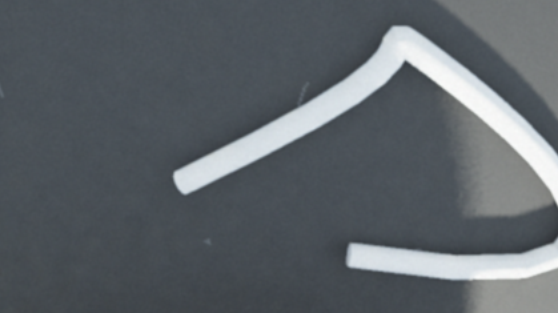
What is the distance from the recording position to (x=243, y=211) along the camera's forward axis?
0.20 m

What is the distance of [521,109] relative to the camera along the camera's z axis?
0.19m

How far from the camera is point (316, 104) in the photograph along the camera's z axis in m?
0.18

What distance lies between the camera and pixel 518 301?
217mm

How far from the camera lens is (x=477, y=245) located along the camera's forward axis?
0.679ft

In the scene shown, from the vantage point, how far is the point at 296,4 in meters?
0.17

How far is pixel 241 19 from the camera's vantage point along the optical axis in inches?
6.93

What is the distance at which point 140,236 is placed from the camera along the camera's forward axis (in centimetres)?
20.7

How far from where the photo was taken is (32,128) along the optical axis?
0.19 meters
